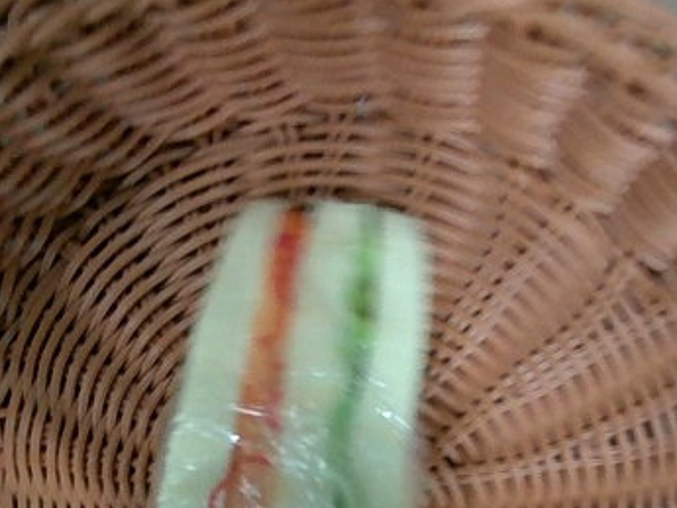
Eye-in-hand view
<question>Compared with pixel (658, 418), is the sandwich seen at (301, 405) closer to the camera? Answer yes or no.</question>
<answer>Yes</answer>
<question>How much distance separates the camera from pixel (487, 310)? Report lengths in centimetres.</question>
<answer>It's 19.9 cm away.</answer>
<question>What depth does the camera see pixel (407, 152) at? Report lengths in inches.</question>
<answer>Its depth is about 7.9 in.</answer>
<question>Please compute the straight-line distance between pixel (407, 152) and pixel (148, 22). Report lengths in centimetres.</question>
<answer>Just about 7.0 cm.</answer>
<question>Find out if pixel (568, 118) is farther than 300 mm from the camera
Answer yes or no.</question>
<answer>No</answer>
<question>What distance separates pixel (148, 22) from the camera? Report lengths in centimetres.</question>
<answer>About 16.9 cm.</answer>
